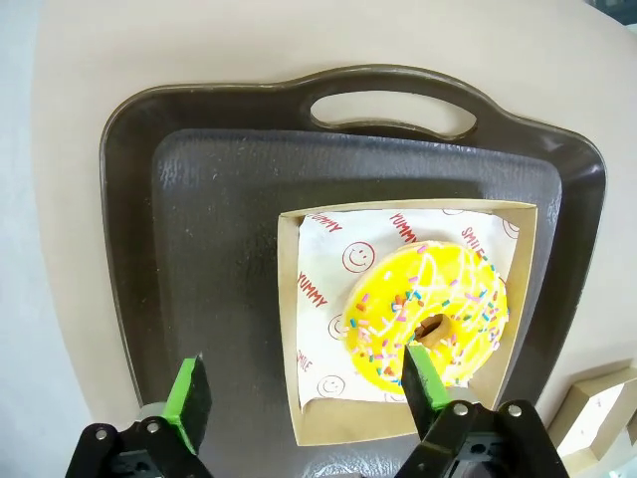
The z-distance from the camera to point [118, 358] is 0.216 metres.
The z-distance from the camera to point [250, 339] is 0.219 metres.
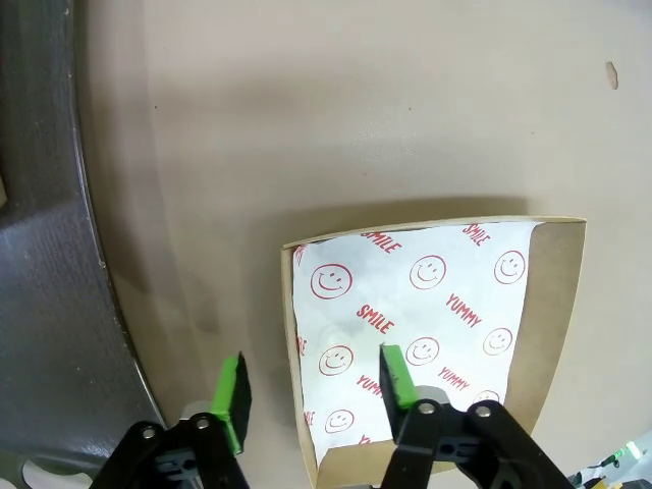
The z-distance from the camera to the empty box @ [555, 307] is 0.159 metres.
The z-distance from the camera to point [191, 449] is 0.083 metres.
